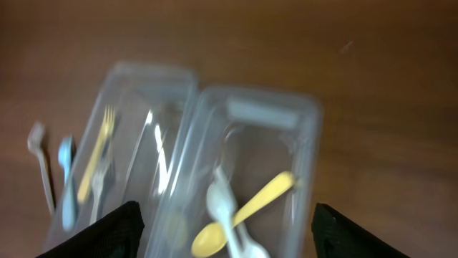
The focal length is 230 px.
how far is the container at <253, 135> in front of gripper along the direction its pointing
Give it in meters.
Roughly 0.234 m.
how far is the yellow spoon in front of gripper along the direction its pointing
Give it in meters.
Roughly 0.140 m.
What's the horizontal offset of the yellow spoon from the tool tip in this view? Give it in meters.
About 0.024 m to the left, I think.
